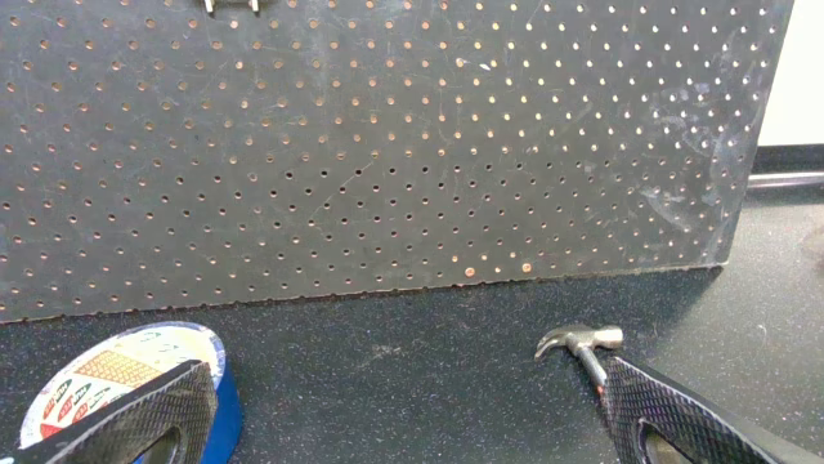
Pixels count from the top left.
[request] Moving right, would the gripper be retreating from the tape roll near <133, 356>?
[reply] yes
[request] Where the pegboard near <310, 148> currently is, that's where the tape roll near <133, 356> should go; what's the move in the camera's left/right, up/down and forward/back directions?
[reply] right: 8.7 centimetres / up: 13.3 centimetres / forward: 6.6 centimetres
